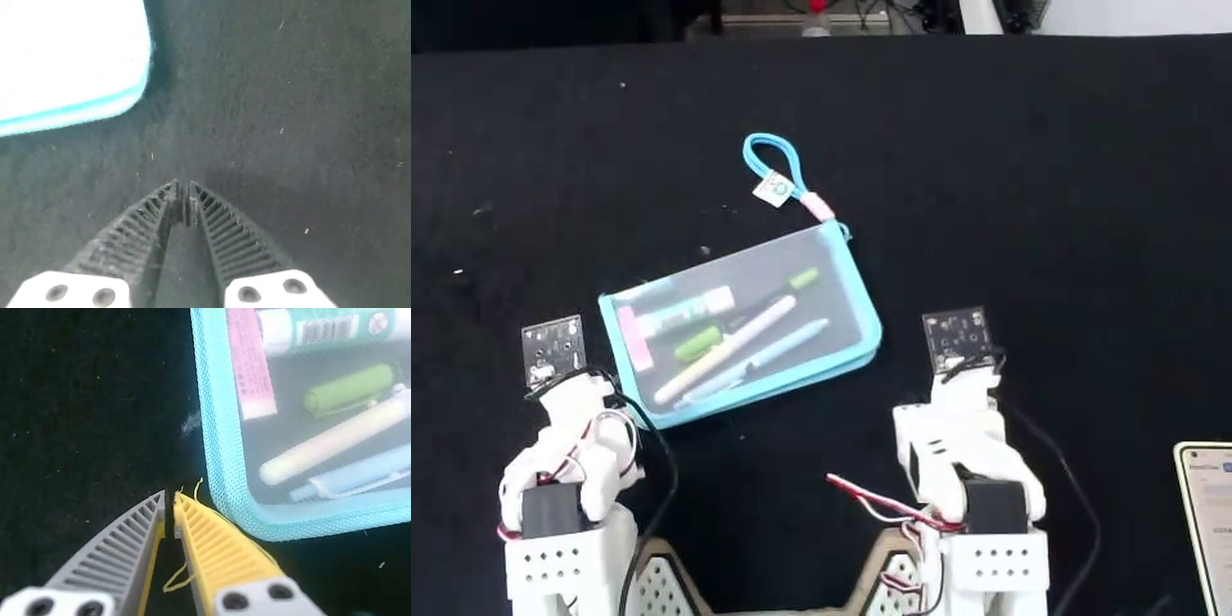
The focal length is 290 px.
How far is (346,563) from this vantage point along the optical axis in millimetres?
141

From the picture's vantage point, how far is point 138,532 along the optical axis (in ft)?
0.337

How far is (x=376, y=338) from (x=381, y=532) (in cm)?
9.6

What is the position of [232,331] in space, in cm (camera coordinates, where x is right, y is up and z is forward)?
(1.6, 6.0, 13.8)

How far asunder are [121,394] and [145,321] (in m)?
0.038

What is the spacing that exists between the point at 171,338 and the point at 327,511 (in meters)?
0.110

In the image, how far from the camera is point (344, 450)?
142 mm

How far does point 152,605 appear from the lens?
5.32 inches

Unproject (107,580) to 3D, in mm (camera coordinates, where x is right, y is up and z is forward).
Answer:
(-26, -35, 84)

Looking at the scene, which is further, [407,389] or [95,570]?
[407,389]

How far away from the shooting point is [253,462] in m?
0.139

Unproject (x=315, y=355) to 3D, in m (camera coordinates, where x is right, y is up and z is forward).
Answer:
(0.057, 0.050, 0.144)

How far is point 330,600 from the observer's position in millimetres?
139

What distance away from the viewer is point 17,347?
138 millimetres

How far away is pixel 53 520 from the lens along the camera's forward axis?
0.441 feet

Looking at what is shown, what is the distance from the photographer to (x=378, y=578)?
0.141 metres

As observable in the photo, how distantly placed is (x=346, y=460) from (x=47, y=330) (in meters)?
0.156

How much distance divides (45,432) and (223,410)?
84 millimetres

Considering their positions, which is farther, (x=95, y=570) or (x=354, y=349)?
(x=354, y=349)

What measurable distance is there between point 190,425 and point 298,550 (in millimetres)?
79
